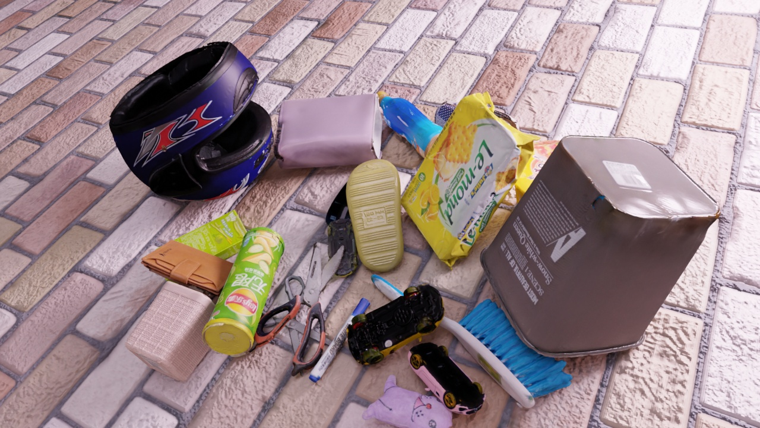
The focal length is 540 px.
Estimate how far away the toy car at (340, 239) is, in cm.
90.7
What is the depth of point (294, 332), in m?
0.830
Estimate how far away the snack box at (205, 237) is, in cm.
96.6
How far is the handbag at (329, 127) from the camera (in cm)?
106.1
